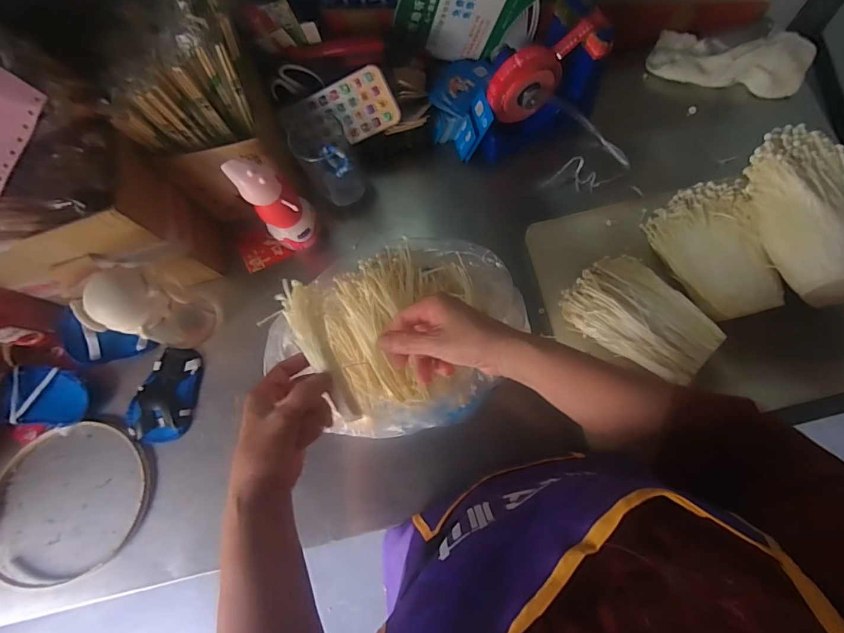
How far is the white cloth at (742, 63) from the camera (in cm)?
64.8
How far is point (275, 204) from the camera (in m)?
0.513
